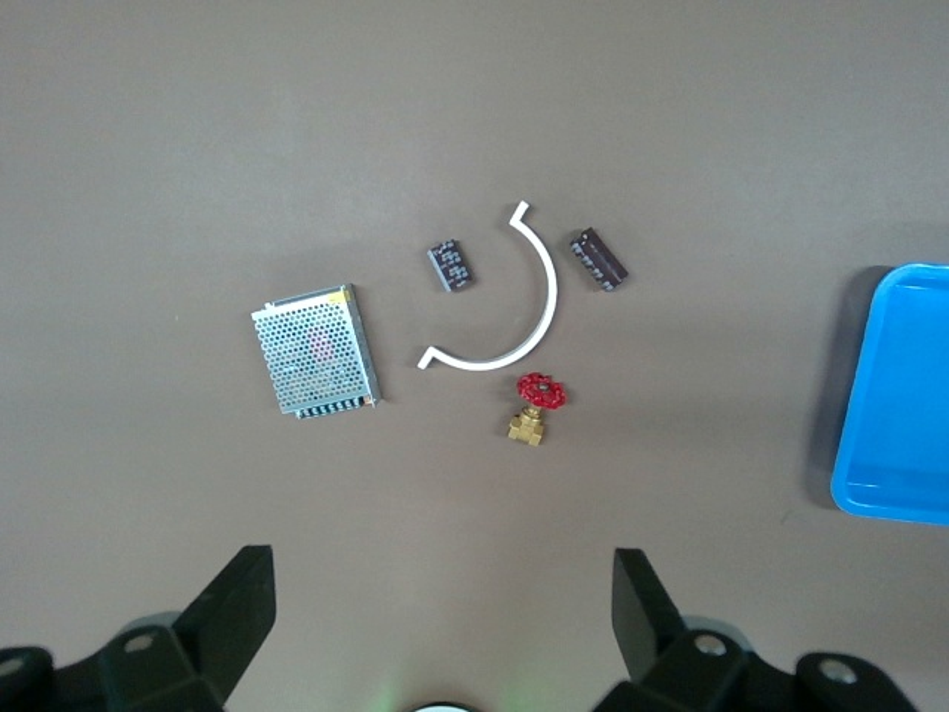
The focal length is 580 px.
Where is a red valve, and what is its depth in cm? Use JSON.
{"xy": [539, 389], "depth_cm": 58.7}
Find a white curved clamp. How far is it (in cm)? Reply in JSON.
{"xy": [433, 352], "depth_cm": 59.5}
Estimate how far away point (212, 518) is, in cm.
66.9
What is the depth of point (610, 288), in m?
0.574
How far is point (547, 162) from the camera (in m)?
0.575
